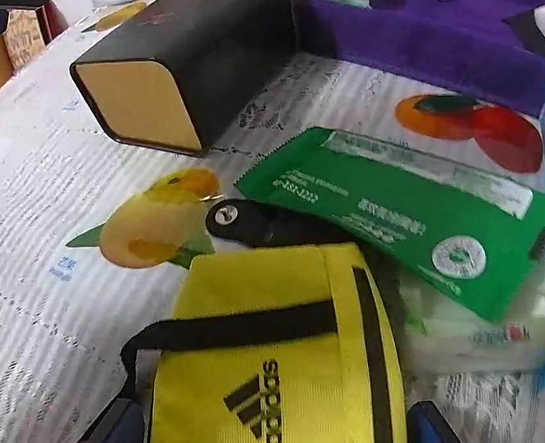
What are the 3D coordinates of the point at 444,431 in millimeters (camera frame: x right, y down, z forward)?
(44, 51, 83)

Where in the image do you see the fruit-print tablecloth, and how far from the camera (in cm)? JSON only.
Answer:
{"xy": [8, 273], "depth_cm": 18.0}

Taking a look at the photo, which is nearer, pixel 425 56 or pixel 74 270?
pixel 74 270

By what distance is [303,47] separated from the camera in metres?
0.25

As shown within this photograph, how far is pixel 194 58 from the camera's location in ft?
0.56

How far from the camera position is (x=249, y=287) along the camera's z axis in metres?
0.13

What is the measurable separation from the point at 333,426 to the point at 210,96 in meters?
0.16

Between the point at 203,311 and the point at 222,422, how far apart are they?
0.123ft

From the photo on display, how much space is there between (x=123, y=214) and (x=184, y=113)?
5.8 centimetres

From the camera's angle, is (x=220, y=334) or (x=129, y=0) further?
(x=129, y=0)

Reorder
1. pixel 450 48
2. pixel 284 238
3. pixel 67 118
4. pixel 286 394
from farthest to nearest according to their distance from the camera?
pixel 67 118
pixel 450 48
pixel 284 238
pixel 286 394

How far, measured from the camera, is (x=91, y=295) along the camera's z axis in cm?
16.0

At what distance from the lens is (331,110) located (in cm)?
21.1

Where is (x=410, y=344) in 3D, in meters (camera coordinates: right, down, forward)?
(0.041, 0.035, 0.108)

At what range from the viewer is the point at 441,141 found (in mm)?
186

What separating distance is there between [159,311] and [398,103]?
0.537 ft

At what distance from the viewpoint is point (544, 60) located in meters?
0.17

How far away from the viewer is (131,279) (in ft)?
0.53
